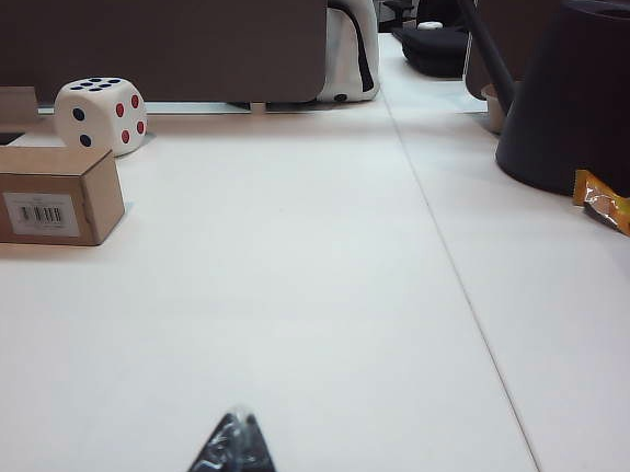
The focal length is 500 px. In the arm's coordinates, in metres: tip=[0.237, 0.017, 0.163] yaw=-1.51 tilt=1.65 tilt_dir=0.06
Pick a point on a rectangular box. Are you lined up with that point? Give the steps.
Rectangular box: at (20, 195)
Where the gripper would land if lowered straight down: below the image
Gap right in the image ≈ -0.223 m
Gap up in the image ≈ 0.312 m
Image right, in the arm's axes = (cos(yaw), sin(yaw)) = (cos(-1.51), sin(-1.51)) = (0.061, -0.998)
Image up, in the arm's axes = (-sin(yaw), cos(yaw)) = (0.998, 0.061)
Move = gap right × image right + gap up × image up = -0.223 × (0.061, -0.998) + 0.312 × (0.998, 0.061) = (0.298, 0.242) m
Goal = tip + move = (0.237, 0.017) + (0.298, 0.242) = (0.535, 0.259) m
Distance to move = √(0.298² + 0.242²) = 0.384 m
Lined up (within 0.02 m)? 0.384 ≥ 0.02, so no
